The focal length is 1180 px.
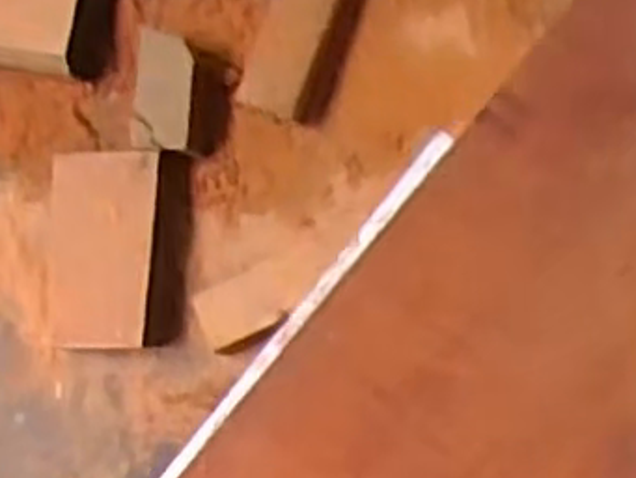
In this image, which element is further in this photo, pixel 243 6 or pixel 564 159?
pixel 243 6

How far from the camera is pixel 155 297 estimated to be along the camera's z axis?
43.77 inches

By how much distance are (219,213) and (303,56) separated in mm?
168

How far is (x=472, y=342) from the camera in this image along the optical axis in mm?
478

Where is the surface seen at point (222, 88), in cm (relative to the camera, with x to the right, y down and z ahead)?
(-8.7, -13.9, 112.5)

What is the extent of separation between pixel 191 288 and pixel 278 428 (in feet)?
2.107

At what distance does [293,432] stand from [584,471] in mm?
123

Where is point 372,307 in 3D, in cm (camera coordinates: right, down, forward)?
(2.3, 2.9, 49.4)

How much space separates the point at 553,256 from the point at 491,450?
0.083 meters

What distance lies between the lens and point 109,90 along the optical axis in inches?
46.10

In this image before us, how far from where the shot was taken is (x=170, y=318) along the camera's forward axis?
1121mm

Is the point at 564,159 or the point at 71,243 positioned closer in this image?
the point at 564,159

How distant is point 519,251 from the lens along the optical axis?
47.8 cm

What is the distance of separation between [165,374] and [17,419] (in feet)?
0.526

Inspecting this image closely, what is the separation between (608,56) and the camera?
0.475m

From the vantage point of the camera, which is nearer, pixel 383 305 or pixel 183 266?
pixel 383 305

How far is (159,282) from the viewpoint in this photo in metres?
1.114

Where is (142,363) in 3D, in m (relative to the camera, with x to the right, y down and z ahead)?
(-0.166, 0.119, 1.142)

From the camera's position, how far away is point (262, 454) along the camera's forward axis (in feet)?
1.645

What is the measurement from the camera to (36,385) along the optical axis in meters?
1.174

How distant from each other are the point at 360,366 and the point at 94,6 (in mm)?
740
